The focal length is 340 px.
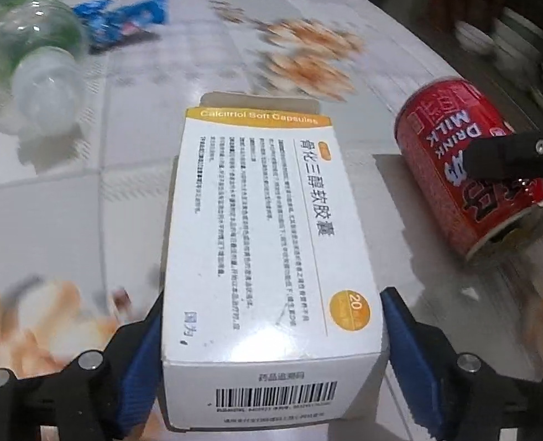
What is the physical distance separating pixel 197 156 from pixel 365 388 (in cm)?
10.4

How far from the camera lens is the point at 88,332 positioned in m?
0.108

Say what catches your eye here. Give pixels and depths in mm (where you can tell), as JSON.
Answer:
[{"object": "white medicine box", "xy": [270, 215], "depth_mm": 117}, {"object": "can", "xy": [457, 153], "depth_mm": 140}, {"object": "blue wrapper", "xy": [125, 16], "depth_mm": 216}, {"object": "clear green bottle", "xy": [37, 59]}]

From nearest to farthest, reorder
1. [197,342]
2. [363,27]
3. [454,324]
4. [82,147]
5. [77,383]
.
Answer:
[77,383], [197,342], [454,324], [82,147], [363,27]

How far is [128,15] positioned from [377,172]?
0.730 ft

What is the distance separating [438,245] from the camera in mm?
164

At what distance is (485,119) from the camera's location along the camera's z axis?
0.450 feet

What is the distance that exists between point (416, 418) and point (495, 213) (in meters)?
0.094

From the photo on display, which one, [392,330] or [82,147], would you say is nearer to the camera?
[392,330]

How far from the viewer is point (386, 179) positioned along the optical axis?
186 mm

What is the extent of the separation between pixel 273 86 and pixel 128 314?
0.174m

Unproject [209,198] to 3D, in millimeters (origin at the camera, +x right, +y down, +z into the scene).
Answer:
(-21, -8, 117)

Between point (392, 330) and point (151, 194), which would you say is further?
point (151, 194)

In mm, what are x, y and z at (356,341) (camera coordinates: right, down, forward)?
(25, 36, 95)

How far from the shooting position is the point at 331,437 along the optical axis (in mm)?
102

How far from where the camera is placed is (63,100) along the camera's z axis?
12.8 centimetres

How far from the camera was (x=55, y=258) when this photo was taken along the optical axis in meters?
0.122

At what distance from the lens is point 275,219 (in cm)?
11.6
